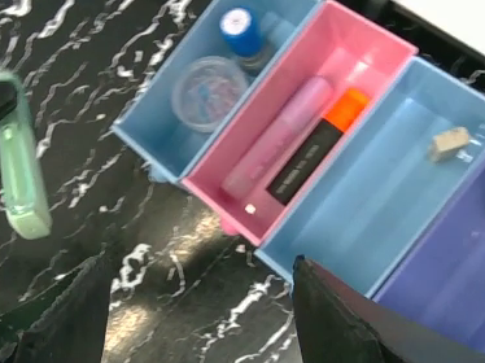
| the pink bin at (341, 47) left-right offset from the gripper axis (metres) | 0.12 to the right |
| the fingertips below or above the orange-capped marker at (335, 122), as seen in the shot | below |
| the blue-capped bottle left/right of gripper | right |
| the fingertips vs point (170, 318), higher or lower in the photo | higher |
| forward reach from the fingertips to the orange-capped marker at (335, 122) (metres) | 0.22 |
